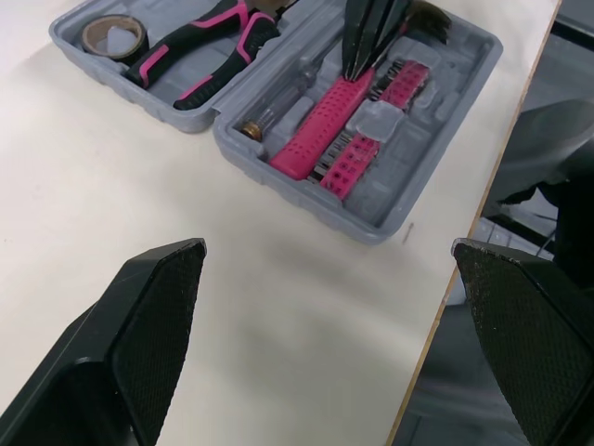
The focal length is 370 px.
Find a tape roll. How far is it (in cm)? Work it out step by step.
Location: (96, 32)
Endpoints: (84, 27), (148, 46)
Span in the image = sqrt((148 - 84)^2 + (46 - 27)^2) = 67 px
Real span: about 4.2 cm
Distance = focal length * real span / span in the image = 370 * 4.2 / 67 = 23.2 cm
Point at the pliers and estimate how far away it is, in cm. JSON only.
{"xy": [254, 18], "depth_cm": 24.7}
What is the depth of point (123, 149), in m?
0.206
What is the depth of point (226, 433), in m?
0.150
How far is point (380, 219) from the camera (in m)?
0.202
